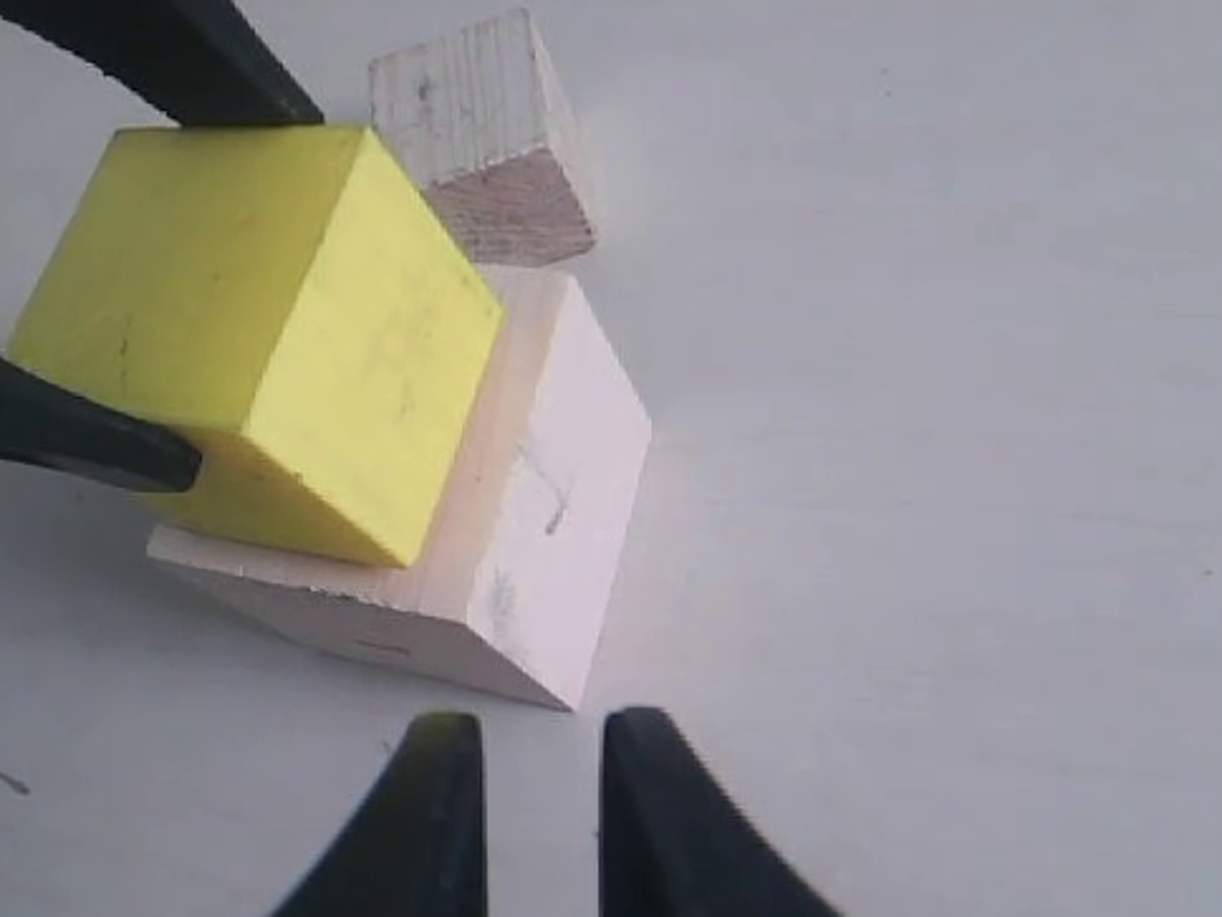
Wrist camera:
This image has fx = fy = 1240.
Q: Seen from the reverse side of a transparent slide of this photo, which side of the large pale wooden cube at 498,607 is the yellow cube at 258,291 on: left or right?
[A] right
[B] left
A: A
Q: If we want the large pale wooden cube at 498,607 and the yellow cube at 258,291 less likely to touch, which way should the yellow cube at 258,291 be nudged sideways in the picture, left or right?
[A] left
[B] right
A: A
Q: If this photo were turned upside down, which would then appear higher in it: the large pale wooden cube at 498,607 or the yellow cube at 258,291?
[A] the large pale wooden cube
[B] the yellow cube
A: A
